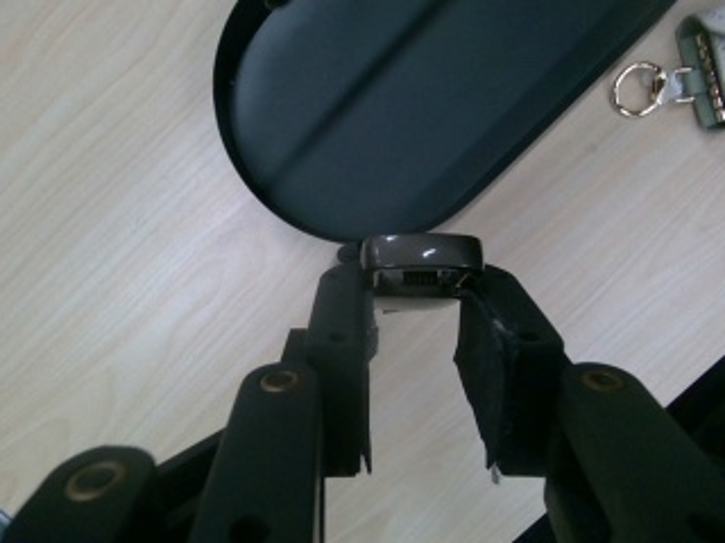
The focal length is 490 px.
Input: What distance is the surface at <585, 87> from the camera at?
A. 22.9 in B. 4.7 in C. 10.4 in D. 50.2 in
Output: C. 10.4 in
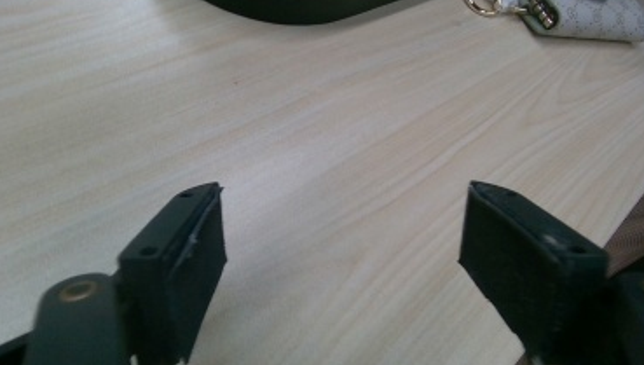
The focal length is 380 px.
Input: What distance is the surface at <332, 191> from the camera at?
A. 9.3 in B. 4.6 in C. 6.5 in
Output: C. 6.5 in
